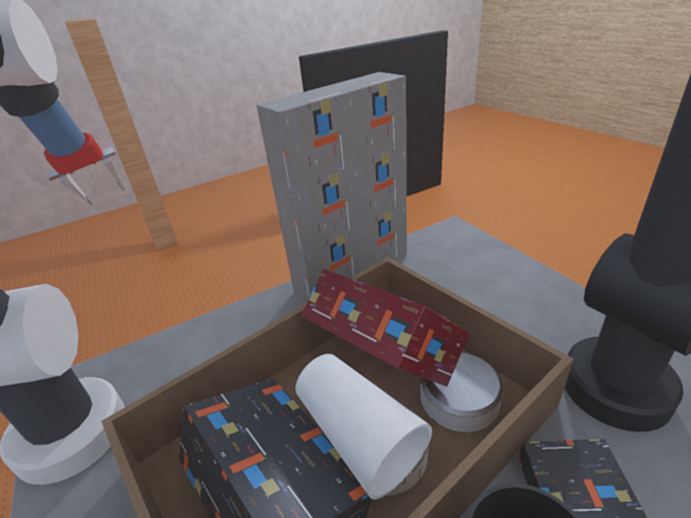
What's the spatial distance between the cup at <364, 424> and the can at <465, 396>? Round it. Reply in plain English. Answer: About 15 centimeters, straight-line.
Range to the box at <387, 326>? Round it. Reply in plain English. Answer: Maybe 40 centimeters.
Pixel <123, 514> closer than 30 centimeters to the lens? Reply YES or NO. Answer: NO.
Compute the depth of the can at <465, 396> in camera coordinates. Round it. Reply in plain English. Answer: 43 centimeters, roughly.
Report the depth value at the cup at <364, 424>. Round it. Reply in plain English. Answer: The cup at <364, 424> sits about 32 centimeters away.
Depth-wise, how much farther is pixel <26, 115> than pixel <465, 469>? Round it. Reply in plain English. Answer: About 19 centimeters further away.
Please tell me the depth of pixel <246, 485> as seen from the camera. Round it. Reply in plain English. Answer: About 32 centimeters from the camera.
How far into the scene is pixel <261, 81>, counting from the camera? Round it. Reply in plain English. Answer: Approximately 271 centimeters.
